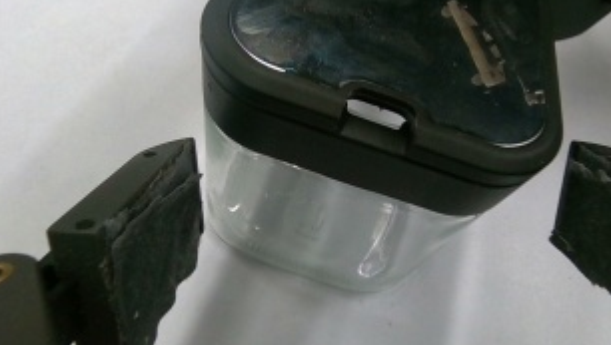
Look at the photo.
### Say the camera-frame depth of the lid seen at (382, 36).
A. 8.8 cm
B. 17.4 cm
A

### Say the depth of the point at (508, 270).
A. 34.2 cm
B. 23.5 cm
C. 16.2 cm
C

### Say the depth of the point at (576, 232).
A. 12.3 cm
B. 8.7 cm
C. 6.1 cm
B

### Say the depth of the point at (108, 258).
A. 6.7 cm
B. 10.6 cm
A

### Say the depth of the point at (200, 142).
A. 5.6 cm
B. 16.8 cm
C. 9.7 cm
B

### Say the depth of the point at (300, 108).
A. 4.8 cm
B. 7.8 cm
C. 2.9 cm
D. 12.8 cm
B

